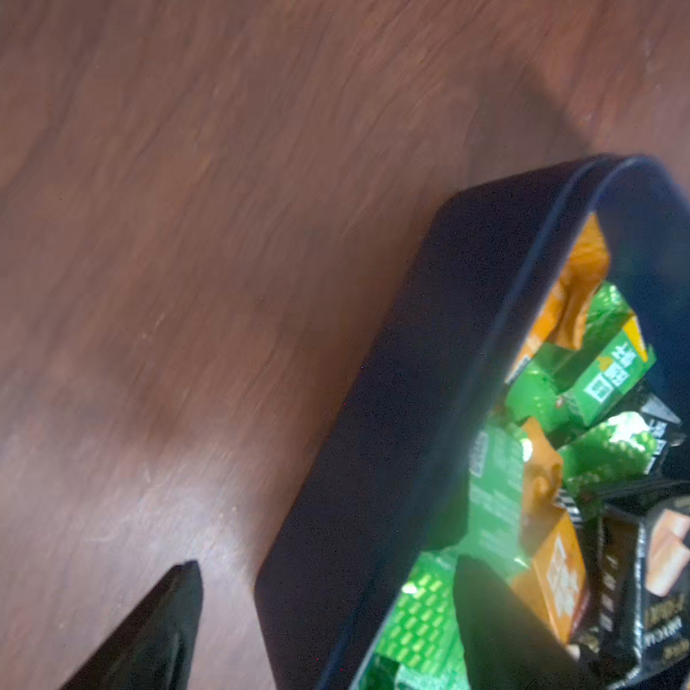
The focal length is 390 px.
* **depth to the black packet @ column 651, row 523:** 15 centimetres
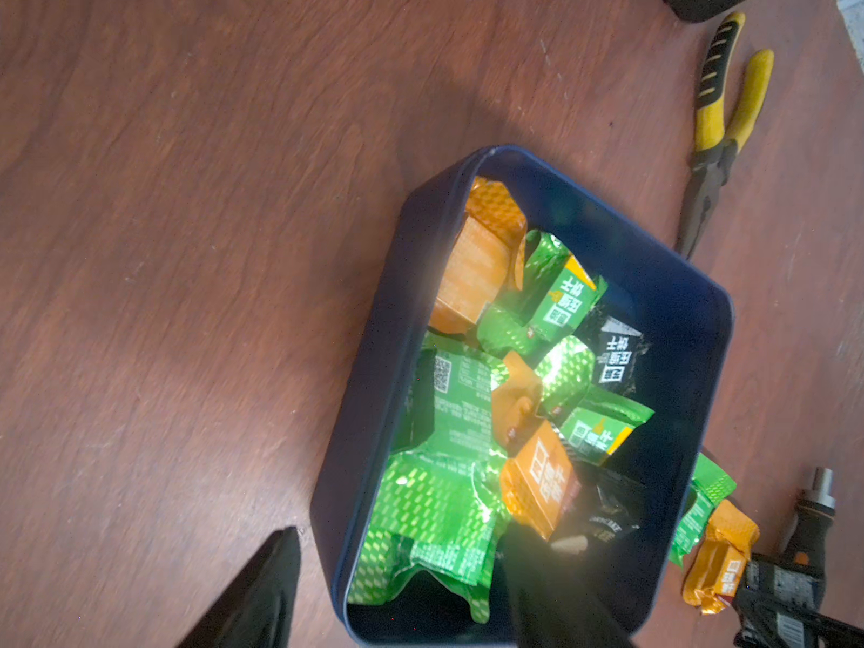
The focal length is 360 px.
* **depth to the yellow-handled pliers:** 25 centimetres
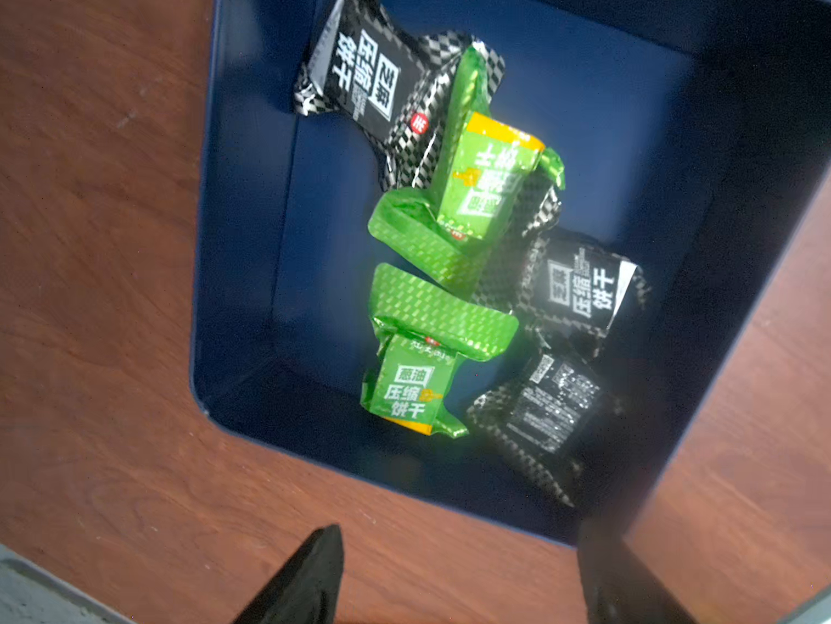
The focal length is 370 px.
* **depth to the green packet @ column 433, row 330:** 17 centimetres
